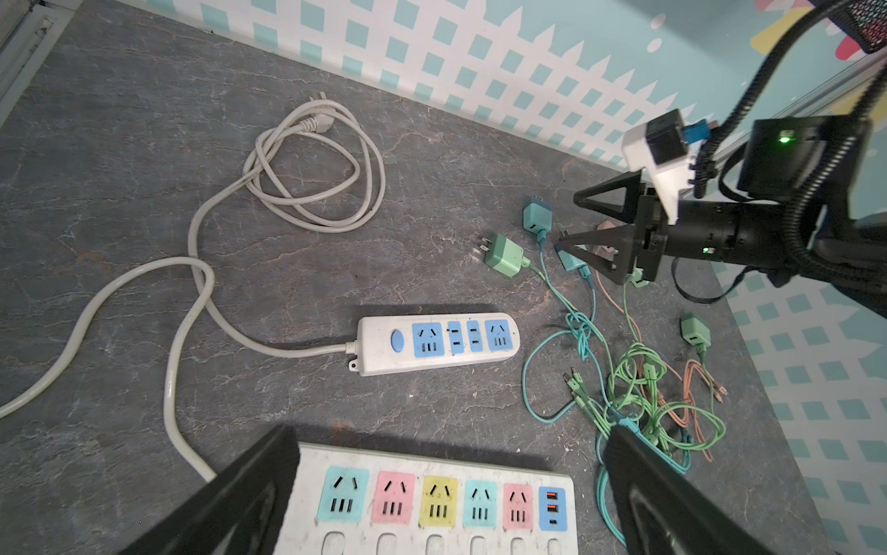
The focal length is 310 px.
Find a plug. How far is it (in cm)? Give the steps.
Location: (537, 211)
Edges: (524, 208), (551, 228)
Span in pixels = sqrt((551 - 524)^2 + (228 - 208)^2) = 34 px
Real span: about 5.2 cm
Depth = focal length * real span / span in pixels = 310 * 5.2 / 34 = 47.4 cm
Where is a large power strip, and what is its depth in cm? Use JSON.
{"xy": [386, 503], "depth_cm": 25.9}
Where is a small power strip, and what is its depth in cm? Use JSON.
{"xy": [402, 343], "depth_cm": 31.6}
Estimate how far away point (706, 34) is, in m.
0.501
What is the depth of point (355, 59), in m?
0.488
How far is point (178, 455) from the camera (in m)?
0.242
